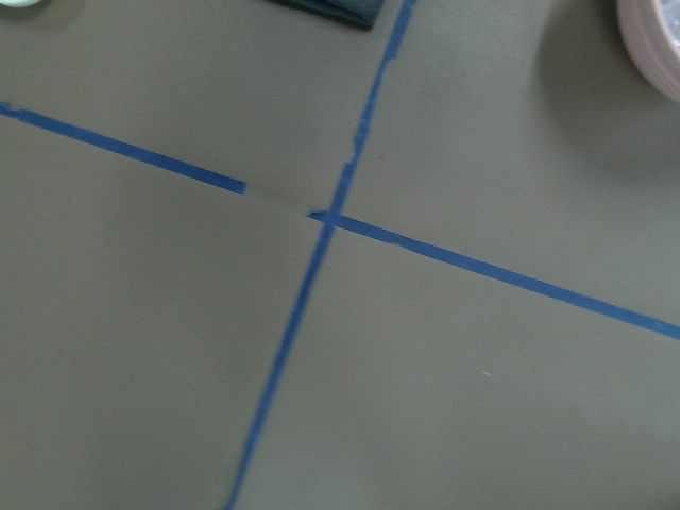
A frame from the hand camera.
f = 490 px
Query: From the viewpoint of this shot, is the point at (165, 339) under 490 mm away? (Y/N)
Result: Y
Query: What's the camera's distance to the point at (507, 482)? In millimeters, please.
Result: I'd say 403 mm.
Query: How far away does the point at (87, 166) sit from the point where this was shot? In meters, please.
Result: 0.382 m.
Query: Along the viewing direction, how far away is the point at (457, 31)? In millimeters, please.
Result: The depth is 380 mm.
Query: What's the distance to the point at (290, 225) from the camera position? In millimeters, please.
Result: Maybe 387 mm.
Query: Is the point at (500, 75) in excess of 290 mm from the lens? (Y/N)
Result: Y
